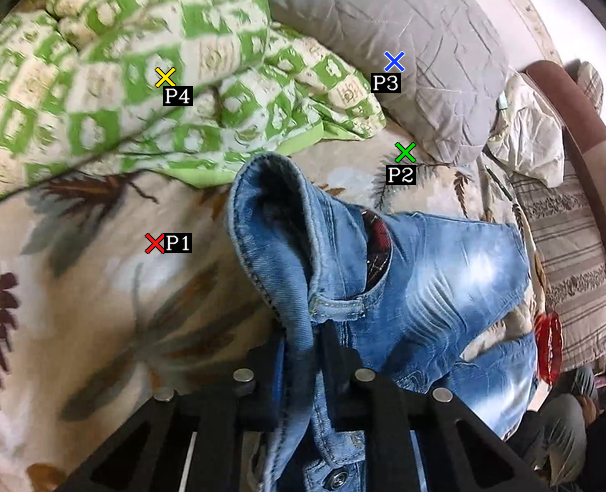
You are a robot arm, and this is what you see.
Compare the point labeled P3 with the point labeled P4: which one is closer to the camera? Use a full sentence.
The point labeled P3 and the point labeled P4 differ in depth, and the closer of them is the point labeled P4.
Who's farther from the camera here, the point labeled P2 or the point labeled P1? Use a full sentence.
Depth comparison of the point labeled P2 and the point labeled P1: the farther is the point labeled P2.
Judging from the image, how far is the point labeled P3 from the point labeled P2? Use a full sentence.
The distance separating the point labeled P3 and the point labeled P2 is roughly 157 millimeters.
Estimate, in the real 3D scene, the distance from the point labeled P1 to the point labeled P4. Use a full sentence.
The vector from the point labeled P1 to the point labeled P4 has a length of 125 millimeters.
